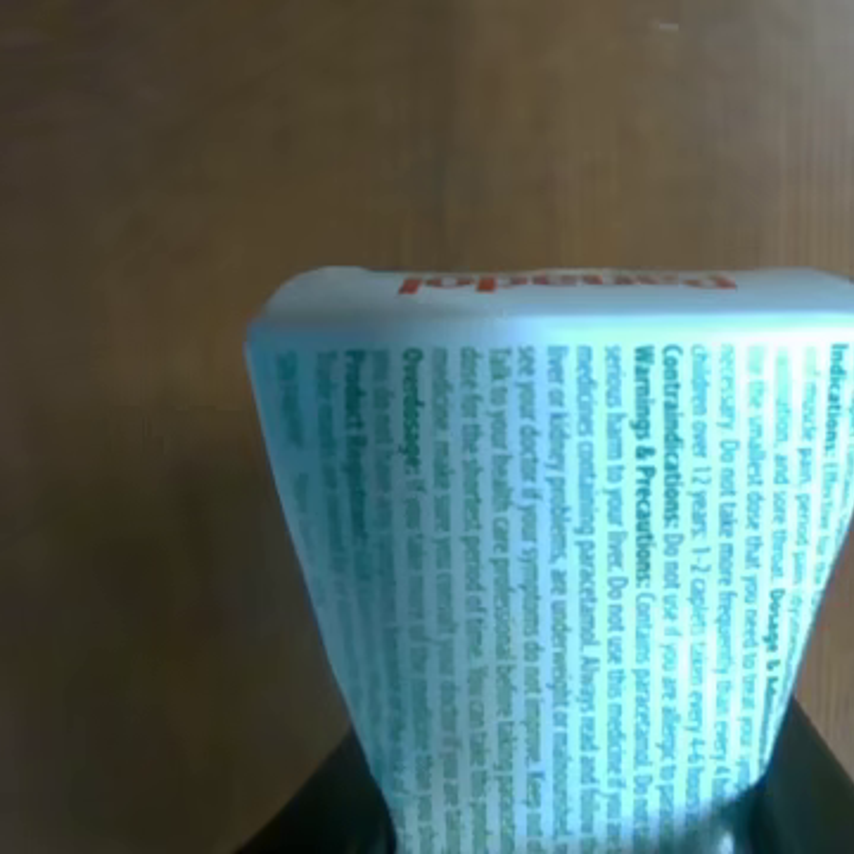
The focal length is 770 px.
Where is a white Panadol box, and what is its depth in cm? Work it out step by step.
Position in the image: (570, 440)
Endpoints: (301, 560), (830, 563)
Size in the image = sqrt((830 - 301)^2 + (563 - 560)^2) = 529 px
True size ≈ 4.2 cm
Distance from the camera = focal length * true size / size in the image = 770 * 4.2 / 529 = 6.1 cm
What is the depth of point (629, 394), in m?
0.06
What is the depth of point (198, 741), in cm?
23.4
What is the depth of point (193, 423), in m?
0.21
